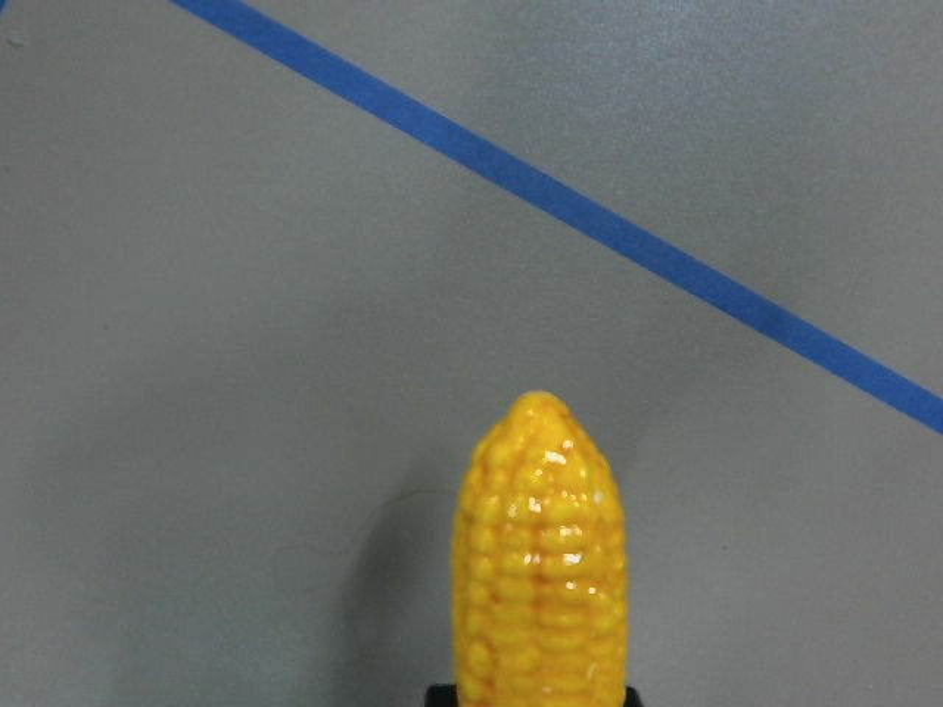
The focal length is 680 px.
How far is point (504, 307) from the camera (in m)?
0.214
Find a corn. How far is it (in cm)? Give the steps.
Location: (538, 541)
Edge pixels: (453, 549), (624, 549)
Span in the image = 624 − 453 = 171 px
Actual span ≈ 3.3 cm
Depth = focal length × actual span / span in the image = 680 × 3.3 / 171 = 13.1 cm
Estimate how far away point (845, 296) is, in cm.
21.6
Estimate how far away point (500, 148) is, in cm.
20.8
